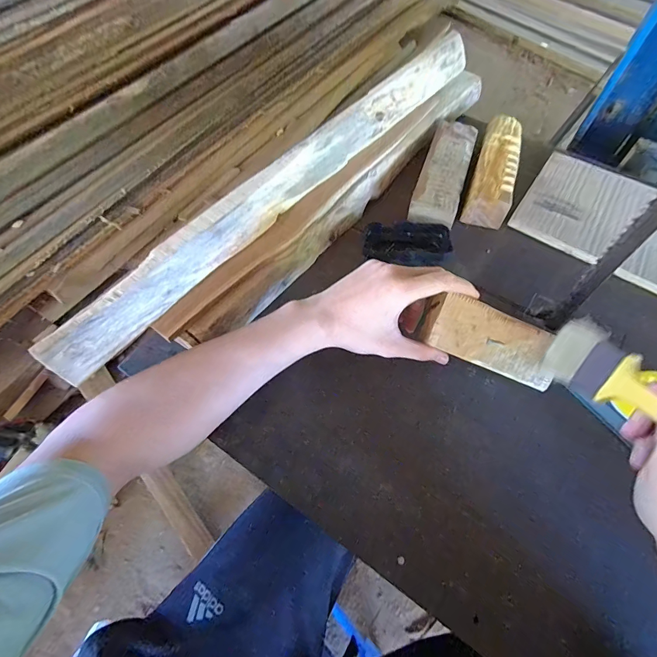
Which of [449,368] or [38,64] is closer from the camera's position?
[449,368]

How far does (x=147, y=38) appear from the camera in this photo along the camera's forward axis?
1.07m

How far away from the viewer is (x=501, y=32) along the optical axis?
6.941 ft

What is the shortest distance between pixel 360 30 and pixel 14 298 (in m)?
1.63

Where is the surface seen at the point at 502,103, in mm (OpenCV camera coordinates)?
(845, -1095, 1770)

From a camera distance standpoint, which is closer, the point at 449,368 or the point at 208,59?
the point at 449,368

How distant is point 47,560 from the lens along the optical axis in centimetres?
23.6

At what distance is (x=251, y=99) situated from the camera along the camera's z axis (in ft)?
4.30

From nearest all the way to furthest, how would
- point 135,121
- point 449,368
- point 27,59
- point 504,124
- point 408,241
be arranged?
point 449,368, point 408,241, point 504,124, point 27,59, point 135,121

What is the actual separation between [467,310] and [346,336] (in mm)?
117

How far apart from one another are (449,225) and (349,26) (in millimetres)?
1522

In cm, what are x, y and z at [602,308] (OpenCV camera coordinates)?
(32.0, -2.4, 42.6)

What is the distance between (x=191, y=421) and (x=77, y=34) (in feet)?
3.93

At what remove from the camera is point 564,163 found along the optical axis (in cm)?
53.4

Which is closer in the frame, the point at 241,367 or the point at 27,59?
the point at 241,367

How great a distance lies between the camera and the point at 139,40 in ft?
3.46

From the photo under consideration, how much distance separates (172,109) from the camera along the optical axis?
1.17 meters

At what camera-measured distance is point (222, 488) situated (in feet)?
3.33

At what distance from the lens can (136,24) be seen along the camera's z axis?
3.397 ft

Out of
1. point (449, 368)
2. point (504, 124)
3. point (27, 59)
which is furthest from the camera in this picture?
point (27, 59)

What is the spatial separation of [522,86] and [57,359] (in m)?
2.31

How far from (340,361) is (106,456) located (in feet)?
0.74

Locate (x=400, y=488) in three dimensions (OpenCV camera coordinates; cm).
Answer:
(6.9, 15.3, 34.7)
